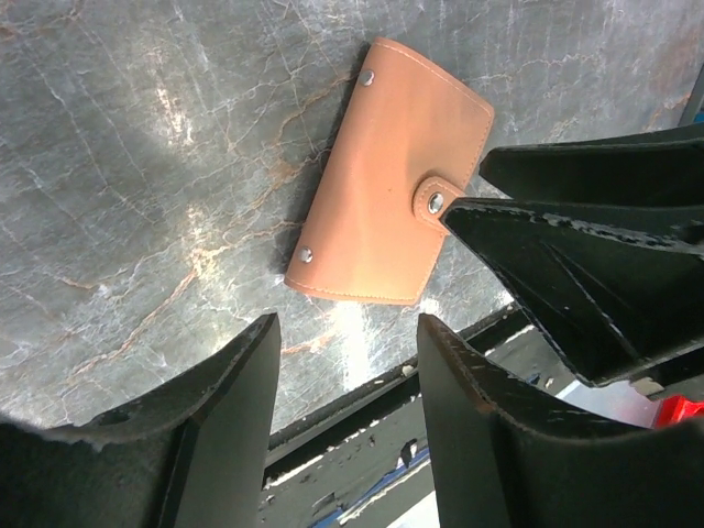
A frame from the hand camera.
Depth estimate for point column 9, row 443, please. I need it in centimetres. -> I'd estimate 3.6 cm.
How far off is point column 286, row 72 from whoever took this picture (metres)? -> Roughly 0.174 m from the viewpoint.
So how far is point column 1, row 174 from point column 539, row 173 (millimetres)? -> The distance is about 181 mm.
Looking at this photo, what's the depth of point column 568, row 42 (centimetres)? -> Depth: 26.5 cm.
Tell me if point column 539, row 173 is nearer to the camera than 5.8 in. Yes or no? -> no
